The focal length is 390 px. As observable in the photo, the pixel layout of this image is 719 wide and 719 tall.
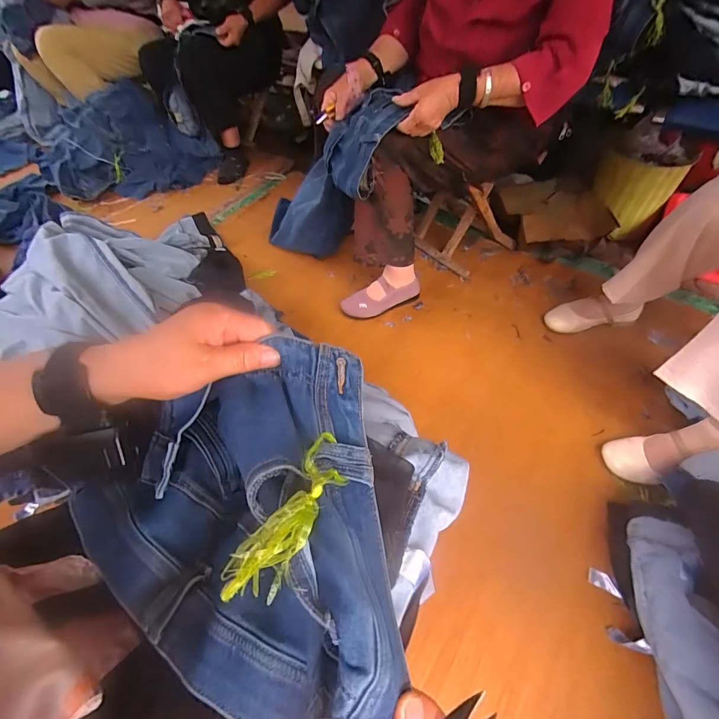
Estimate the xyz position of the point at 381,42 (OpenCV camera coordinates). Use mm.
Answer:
(49, -720, 883)

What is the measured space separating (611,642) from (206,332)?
75.7 centimetres

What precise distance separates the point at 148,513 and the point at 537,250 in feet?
3.962

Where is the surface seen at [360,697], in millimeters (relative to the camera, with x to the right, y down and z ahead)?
(1, 167, 192)

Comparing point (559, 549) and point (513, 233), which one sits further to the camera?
point (513, 233)

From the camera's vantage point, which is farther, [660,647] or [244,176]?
[244,176]

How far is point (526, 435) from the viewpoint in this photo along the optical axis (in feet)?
2.808

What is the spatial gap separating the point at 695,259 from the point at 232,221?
1.350m

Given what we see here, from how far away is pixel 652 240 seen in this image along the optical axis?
754 millimetres

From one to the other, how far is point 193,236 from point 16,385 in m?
1.055

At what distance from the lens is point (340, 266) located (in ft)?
3.875

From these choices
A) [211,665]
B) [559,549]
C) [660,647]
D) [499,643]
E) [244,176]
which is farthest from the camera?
[244,176]

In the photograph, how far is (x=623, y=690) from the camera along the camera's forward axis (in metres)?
0.575

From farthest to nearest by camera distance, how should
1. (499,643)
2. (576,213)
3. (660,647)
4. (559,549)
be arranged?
(576,213) > (559,549) > (499,643) > (660,647)

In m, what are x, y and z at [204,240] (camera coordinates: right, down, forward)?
(-0.488, -0.376, 1.227)

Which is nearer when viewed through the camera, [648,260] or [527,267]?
[648,260]

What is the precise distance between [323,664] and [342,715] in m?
0.037

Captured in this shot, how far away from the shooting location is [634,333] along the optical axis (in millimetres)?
994

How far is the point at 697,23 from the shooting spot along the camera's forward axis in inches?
33.36

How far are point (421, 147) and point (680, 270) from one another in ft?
1.889

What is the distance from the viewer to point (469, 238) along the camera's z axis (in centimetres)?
124.9

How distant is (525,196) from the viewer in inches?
50.49

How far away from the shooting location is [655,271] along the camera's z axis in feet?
2.545
